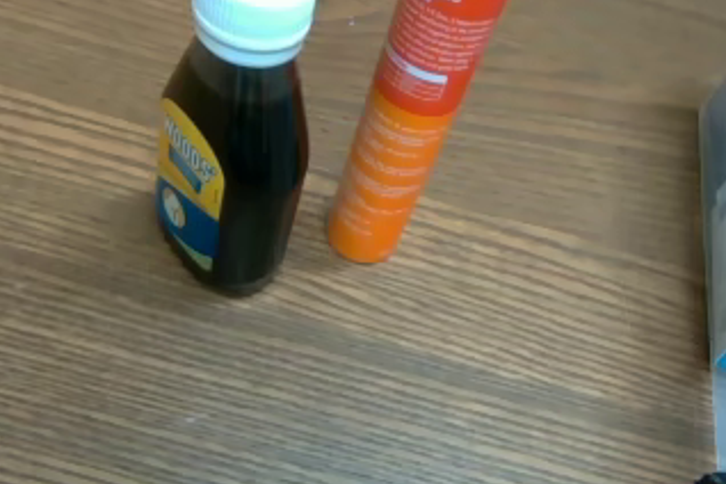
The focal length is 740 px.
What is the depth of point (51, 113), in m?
0.29
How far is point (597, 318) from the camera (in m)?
0.28
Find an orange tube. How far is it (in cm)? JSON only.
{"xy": [432, 53], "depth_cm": 19.9}
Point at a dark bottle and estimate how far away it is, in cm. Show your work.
Pixel: (234, 122)
Endpoints: (160, 106), (304, 116)
Size in the image = √((304 − 160)² + (116 − 106)²) = 144 px
Actual size ≈ 4.2 cm
Depth = focal length × actual size ÷ size in the image = 740 × 4.2 ÷ 144 = 21.6 cm
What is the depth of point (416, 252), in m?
0.28
